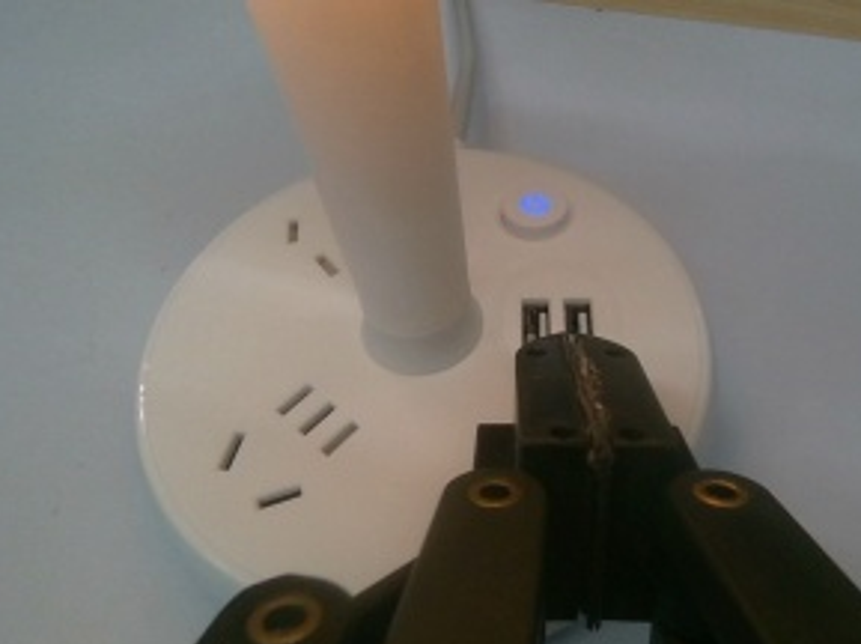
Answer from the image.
The real width of the small button is roughly 1.6 centimeters.
The small button appears at a camera distance of 14.7 centimeters.
